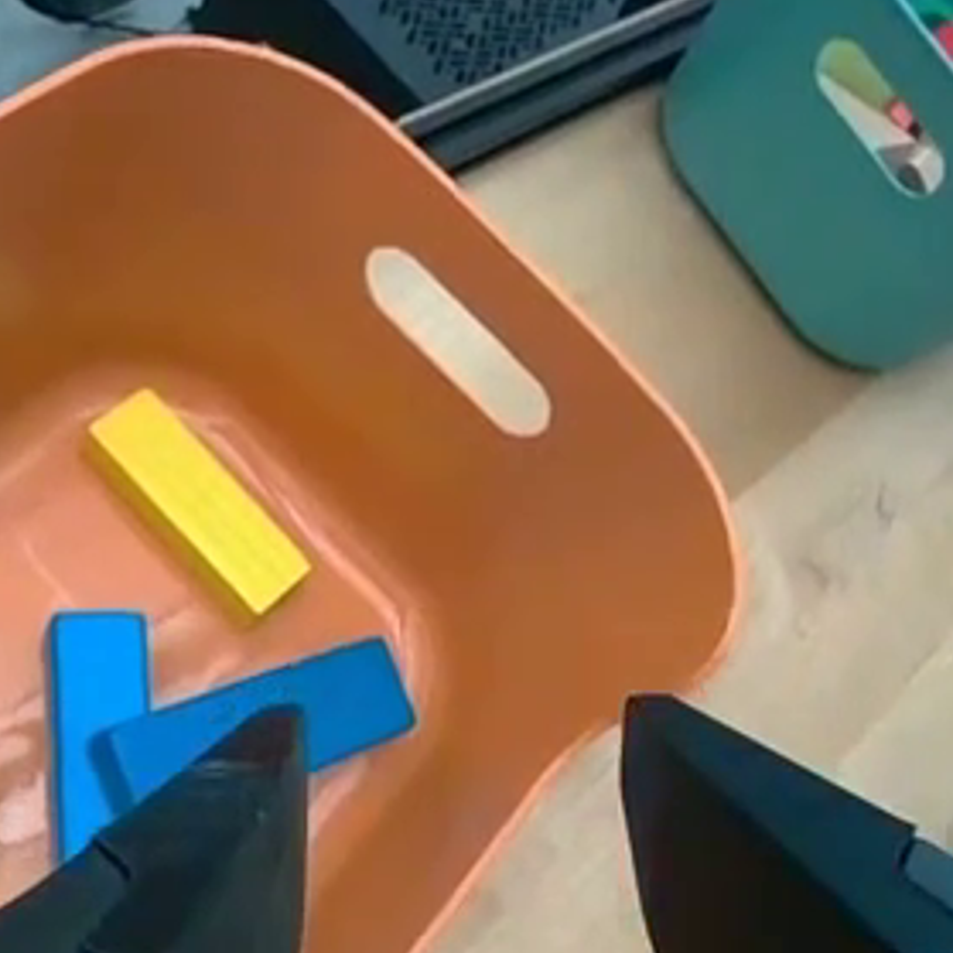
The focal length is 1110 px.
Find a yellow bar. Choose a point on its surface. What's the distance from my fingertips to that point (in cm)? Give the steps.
Where the fingertips would meet: at (457, 770), depth ≈ 11.0 cm
Yellow bar: at (165, 476), depth ≈ 31.6 cm
Ahead = object depth - fingertip depth = 31.6 - 11.0 = 20.6 cm
Right of the fingertips ≈ -6.4 cm
Down from the fingertips ≈ -4.8 cm
Straight-line distance = sqrt(ahead^2 + right^2 + down^2) = sqrt(20.6^2 + (-6.4)^2 + (-4.8)^2) = 22.1 cm
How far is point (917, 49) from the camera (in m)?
0.347
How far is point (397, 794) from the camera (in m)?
0.316
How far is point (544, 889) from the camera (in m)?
0.333
